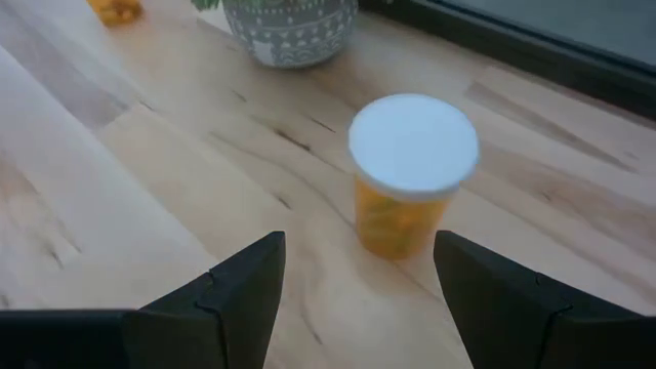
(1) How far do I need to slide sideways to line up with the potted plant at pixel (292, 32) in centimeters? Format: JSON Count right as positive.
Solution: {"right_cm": -3.4}
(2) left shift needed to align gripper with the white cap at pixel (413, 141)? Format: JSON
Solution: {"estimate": false}
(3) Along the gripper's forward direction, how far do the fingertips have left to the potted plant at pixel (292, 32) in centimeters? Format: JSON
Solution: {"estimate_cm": 13.1}
